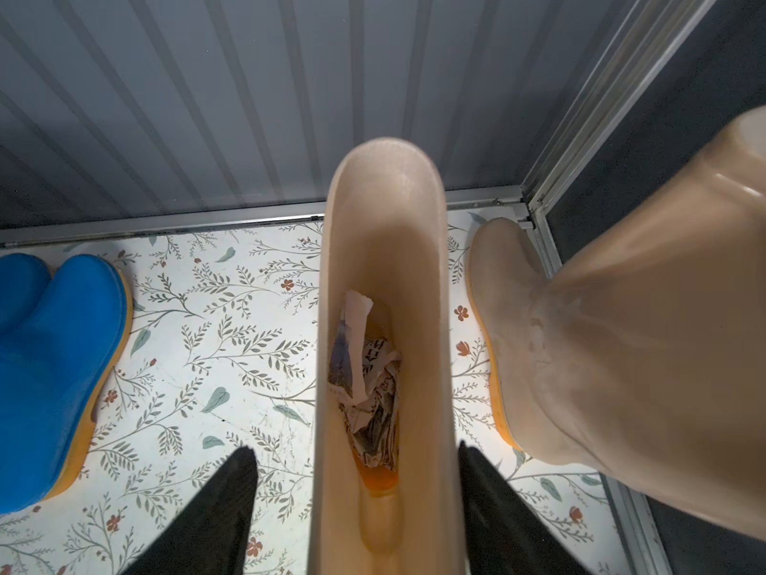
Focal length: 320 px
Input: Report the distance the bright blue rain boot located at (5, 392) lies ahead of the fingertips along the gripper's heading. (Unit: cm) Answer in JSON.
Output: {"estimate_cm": 13.2}
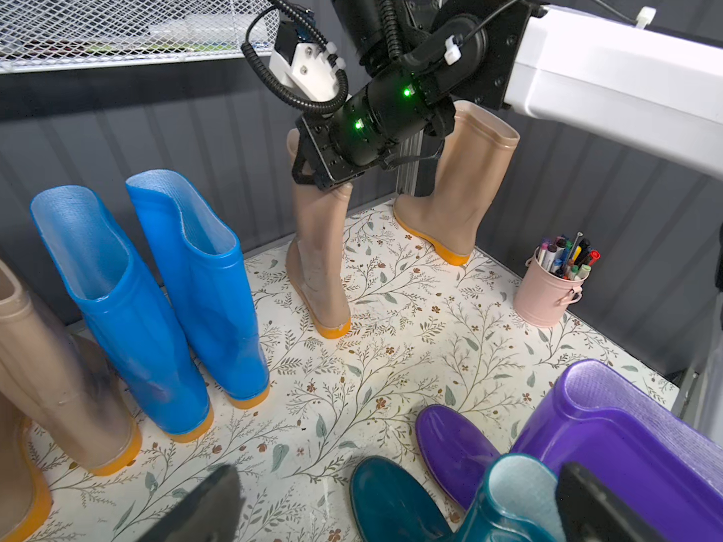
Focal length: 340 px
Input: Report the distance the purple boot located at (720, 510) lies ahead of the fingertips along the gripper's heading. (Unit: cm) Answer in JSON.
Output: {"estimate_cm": 5.5}
